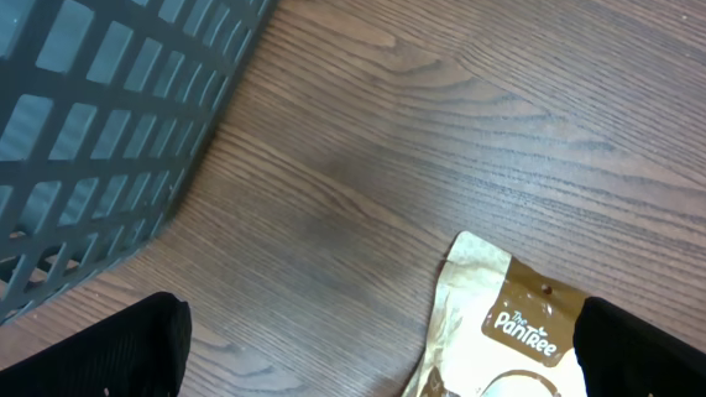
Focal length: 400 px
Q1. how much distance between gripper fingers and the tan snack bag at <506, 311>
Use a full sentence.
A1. The tan snack bag at <506, 311> sits 22.8 cm from the gripper's fingertips.

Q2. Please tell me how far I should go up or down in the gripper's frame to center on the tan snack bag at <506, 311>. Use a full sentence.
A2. The gripper's vertical error to the tan snack bag at <506, 311>, expressed in its own frame, is 14.4 cm down.

